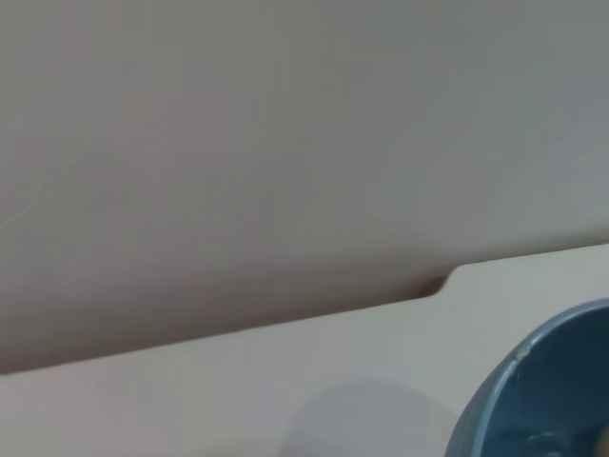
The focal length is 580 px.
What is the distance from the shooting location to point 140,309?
1.141ft

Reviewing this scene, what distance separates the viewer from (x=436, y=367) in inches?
14.84

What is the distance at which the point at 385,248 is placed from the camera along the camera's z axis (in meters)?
0.426

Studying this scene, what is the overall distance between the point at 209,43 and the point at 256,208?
0.111 metres

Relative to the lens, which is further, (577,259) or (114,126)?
(577,259)

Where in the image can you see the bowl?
(533, 401)

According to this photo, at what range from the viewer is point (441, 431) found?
339 millimetres

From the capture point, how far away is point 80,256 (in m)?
0.293

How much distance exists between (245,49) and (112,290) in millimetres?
156

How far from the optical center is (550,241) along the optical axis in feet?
1.772

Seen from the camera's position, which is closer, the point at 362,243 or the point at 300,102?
the point at 300,102

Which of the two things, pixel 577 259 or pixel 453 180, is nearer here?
pixel 453 180

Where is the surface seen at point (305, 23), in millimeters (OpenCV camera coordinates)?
(3, -91, 256)

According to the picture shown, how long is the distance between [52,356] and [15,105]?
0.568 feet

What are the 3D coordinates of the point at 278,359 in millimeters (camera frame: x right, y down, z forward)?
(-12, 76, 341)

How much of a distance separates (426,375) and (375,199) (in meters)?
0.117

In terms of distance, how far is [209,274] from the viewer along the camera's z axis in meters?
0.355

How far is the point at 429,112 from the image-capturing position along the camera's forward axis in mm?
336
